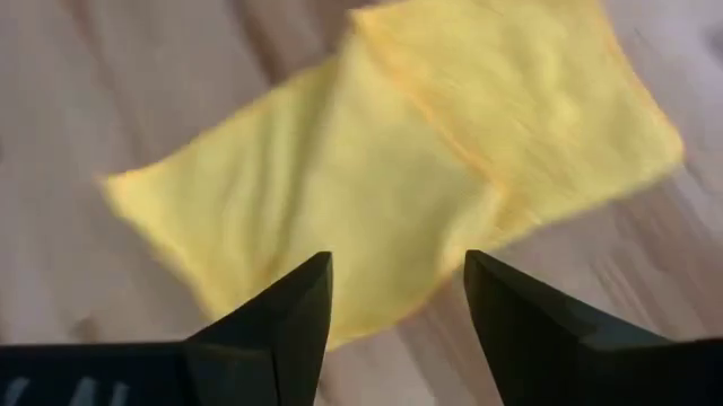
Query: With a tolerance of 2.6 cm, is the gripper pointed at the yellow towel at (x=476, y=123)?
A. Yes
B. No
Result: B
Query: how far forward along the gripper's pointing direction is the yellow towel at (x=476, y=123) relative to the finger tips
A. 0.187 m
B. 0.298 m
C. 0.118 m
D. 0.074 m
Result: C
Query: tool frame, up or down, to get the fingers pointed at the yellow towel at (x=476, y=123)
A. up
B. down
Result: A
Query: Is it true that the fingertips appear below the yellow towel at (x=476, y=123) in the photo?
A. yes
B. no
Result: A
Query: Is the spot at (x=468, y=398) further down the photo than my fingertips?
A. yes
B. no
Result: A
